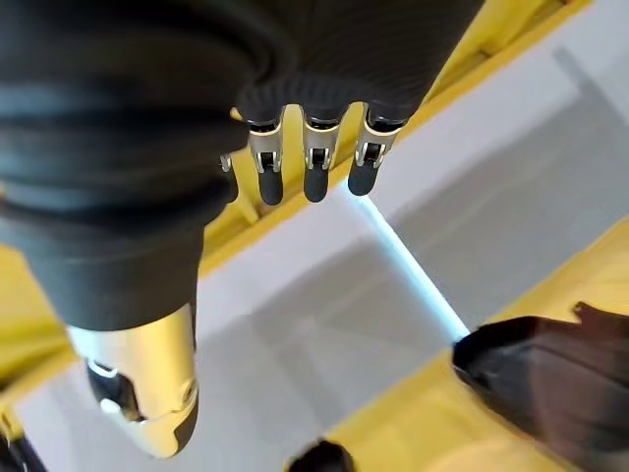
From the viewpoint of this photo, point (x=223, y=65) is 5 cm away.
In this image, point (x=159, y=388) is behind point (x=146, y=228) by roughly 3 cm.
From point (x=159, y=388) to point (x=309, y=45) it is 10 cm.
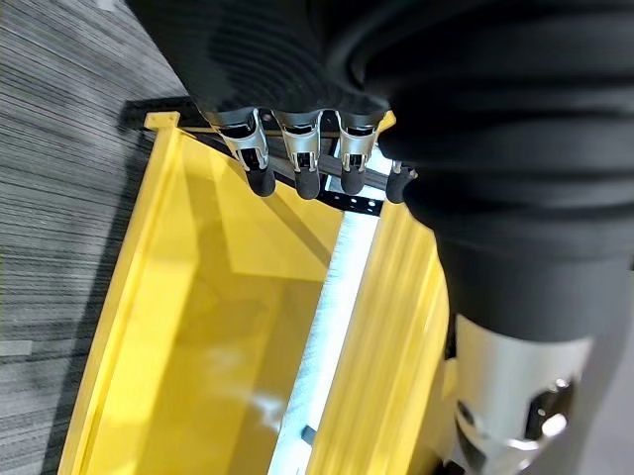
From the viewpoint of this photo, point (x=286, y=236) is 54 cm away.
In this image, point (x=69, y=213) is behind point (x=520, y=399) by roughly 34 cm.
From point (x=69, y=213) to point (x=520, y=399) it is 51 cm.
